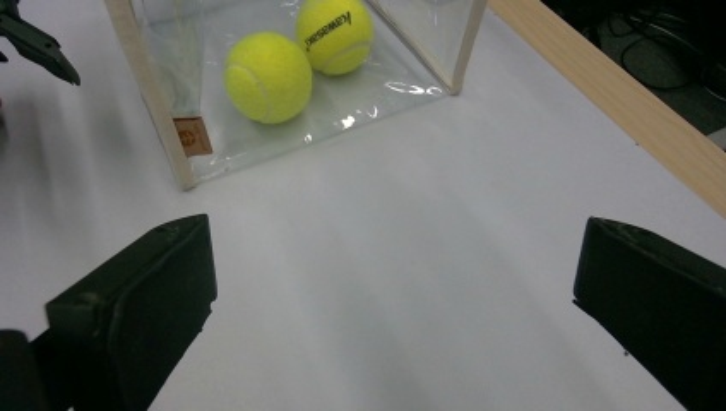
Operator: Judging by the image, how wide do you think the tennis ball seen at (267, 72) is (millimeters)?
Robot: 62mm
